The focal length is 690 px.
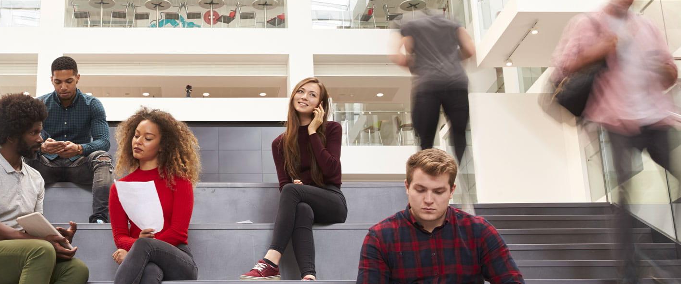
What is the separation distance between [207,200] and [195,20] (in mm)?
8881

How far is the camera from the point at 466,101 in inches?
135

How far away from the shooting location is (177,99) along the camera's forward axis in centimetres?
1205

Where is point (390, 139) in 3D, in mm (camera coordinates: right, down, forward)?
(821, -44, 11310)

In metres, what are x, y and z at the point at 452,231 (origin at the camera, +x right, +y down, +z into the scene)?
(0.39, 0.31, 2.39)

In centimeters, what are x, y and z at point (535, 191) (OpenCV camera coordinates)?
(244, 63, 863)

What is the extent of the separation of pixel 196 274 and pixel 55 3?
10991 millimetres

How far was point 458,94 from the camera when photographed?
11.2 ft

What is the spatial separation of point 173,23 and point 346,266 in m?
9.92

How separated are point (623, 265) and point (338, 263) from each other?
1.43 m

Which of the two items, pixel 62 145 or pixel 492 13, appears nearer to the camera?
pixel 62 145

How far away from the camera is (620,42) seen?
2737 millimetres

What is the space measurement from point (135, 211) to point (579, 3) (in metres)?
7.09

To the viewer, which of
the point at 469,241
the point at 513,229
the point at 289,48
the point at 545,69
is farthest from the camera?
the point at 289,48

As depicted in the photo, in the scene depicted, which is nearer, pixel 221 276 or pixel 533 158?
pixel 221 276

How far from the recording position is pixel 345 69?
516 inches

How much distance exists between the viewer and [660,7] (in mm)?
5792

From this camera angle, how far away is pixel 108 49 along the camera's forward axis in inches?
482

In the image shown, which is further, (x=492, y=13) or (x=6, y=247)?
(x=492, y=13)

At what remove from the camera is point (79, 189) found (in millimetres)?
4259

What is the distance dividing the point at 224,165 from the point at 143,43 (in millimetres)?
2614

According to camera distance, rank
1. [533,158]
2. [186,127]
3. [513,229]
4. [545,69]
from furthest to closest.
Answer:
[545,69] > [533,158] > [513,229] > [186,127]

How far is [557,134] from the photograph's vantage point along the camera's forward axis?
887 centimetres
